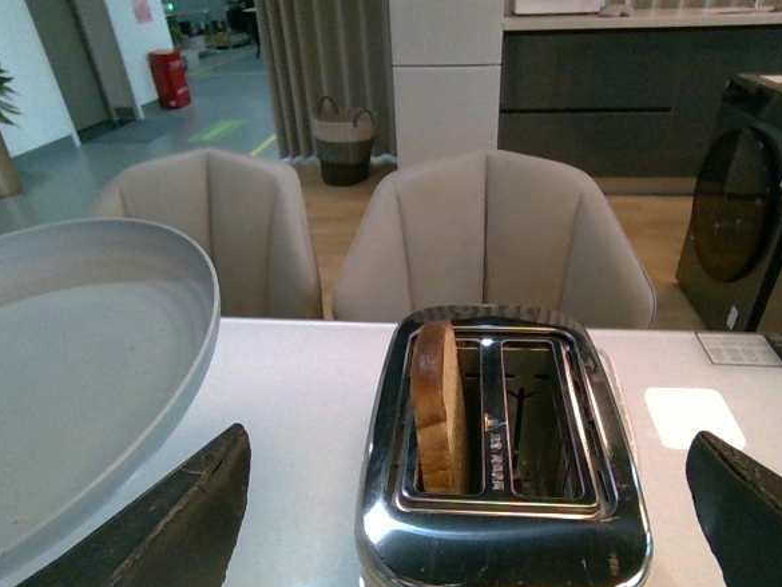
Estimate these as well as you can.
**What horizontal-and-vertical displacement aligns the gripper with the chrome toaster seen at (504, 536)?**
Right 3.1 cm and down 14.6 cm

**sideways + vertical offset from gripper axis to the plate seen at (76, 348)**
Left 16.6 cm and down 5.9 cm

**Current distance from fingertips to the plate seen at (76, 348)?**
21.8 cm

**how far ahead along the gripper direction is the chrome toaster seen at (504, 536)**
9.6 cm

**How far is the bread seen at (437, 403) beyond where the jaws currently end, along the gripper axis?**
15.6 cm

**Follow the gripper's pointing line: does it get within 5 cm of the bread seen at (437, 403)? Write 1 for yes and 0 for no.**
0

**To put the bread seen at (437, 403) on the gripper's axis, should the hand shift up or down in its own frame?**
Down

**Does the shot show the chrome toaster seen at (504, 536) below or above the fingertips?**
Below

